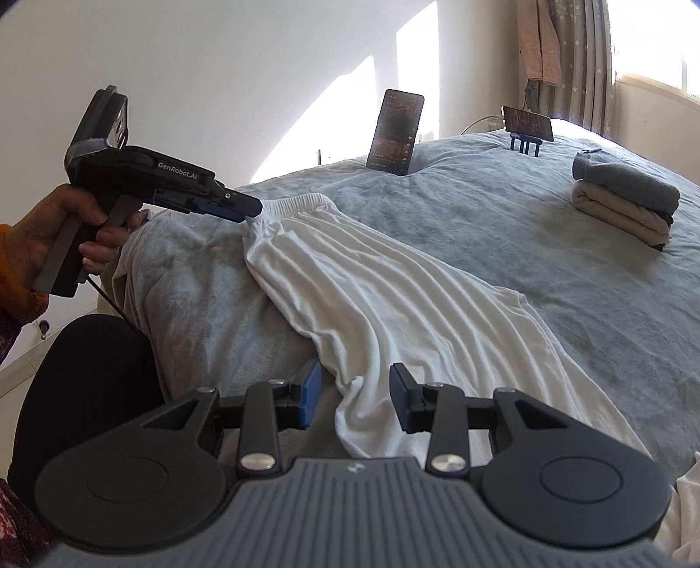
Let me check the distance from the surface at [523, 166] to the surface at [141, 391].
75.2 centimetres

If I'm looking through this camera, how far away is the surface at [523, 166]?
59.7 centimetres

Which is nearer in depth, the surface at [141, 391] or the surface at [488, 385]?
The surface at [488, 385]

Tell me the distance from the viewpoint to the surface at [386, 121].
54.8 centimetres

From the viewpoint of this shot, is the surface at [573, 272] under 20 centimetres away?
No

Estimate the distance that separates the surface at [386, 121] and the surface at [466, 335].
47.0 centimetres

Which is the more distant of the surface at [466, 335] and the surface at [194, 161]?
The surface at [194, 161]

